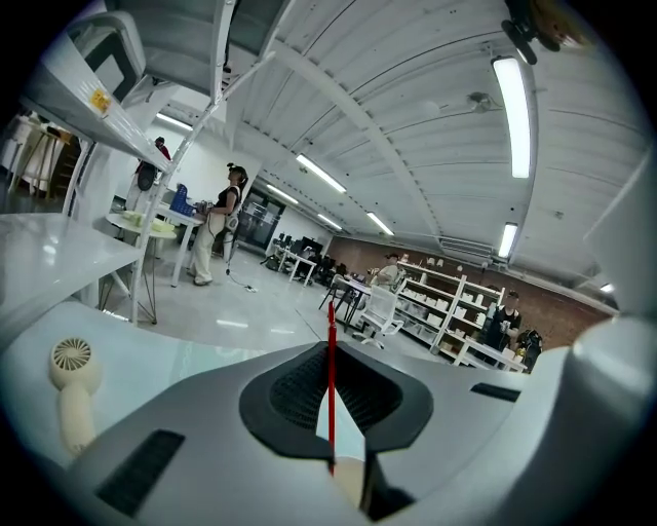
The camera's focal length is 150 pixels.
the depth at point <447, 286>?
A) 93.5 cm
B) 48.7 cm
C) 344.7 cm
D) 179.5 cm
C) 344.7 cm
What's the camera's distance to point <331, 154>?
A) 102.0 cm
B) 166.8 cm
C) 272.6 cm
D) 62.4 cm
C) 272.6 cm
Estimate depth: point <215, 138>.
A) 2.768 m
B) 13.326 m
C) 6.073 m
A) 2.768 m
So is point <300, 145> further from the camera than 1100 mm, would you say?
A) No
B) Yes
B) Yes
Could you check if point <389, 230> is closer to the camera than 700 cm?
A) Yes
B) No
A) Yes
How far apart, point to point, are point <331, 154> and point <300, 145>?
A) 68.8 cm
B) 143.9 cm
A) 68.8 cm
